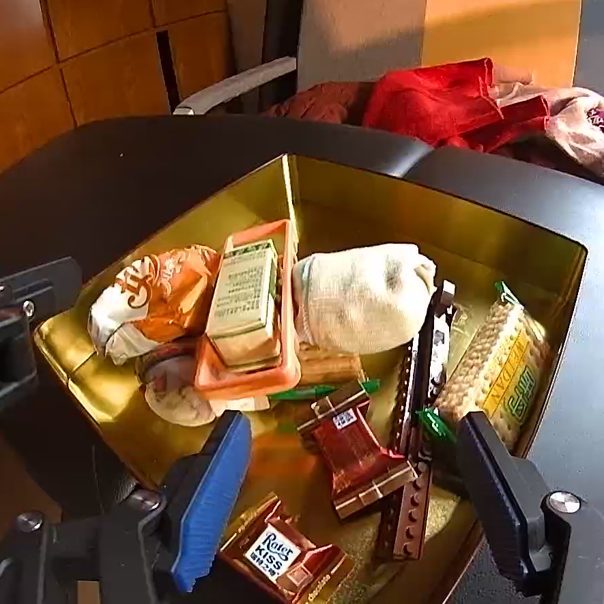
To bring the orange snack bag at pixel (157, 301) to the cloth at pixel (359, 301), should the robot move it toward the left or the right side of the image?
Right

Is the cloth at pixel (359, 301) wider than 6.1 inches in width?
No

